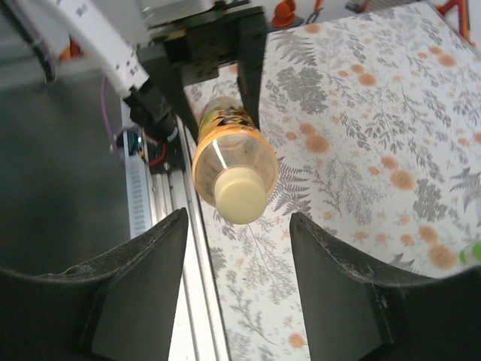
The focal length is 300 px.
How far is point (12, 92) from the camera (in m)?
0.73
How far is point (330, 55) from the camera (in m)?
0.72
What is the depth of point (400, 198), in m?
0.54
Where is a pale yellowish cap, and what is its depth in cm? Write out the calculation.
Location: (240, 194)
Endpoints: (240, 167), (240, 224)
Span in the image = 224 − 167 = 57 px
Real span ≈ 3.3 cm
Distance from the camera = focal length × real span / span in the image = 300 × 3.3 / 57 = 17.4 cm
